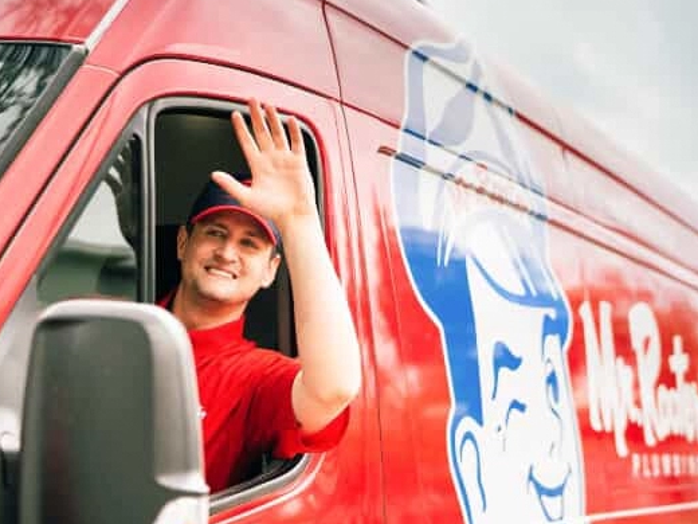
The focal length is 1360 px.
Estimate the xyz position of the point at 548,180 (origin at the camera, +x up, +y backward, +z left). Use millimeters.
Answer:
(232, -3904, -570)

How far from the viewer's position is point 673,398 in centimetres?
484

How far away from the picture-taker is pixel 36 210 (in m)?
1.82

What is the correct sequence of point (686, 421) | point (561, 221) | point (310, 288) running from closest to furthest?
point (310, 288) < point (561, 221) < point (686, 421)

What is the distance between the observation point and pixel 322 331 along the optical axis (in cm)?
222

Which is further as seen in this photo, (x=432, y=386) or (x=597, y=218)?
(x=597, y=218)

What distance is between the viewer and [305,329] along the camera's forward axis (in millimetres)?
2232

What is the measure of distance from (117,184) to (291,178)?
0.91ft

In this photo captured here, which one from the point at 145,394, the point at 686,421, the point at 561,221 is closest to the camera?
the point at 145,394

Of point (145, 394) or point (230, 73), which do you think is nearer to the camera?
point (145, 394)

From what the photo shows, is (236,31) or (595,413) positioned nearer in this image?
(236,31)

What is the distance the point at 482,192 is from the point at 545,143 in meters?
0.69

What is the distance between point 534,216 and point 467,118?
423mm

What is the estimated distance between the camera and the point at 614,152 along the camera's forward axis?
483 cm

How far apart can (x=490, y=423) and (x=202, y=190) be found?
0.97 meters

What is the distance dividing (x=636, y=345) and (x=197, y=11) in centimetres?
252

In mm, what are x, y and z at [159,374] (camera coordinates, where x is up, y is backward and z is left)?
(-119, -1441, 202)

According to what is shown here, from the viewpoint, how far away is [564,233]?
12.8 feet

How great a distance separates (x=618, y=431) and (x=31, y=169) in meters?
2.65

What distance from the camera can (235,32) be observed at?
2.45 meters

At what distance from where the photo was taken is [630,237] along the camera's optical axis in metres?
4.63

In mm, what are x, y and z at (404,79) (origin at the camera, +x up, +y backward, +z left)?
(412, -3098, -126)

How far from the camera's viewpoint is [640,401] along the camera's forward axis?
4.41 metres
